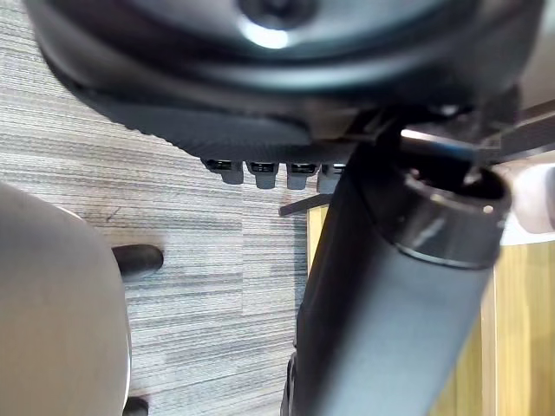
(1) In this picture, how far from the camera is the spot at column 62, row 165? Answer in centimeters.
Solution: Approximately 47 cm
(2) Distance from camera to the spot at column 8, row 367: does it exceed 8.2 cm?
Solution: Yes
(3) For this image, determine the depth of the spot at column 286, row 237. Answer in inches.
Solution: Approximately 26 in
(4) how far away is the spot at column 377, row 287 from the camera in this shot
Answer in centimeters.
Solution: Approximately 4 cm
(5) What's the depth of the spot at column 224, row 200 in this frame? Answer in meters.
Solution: Approximately 0.60 m
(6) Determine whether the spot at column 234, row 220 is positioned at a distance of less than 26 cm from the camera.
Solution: No
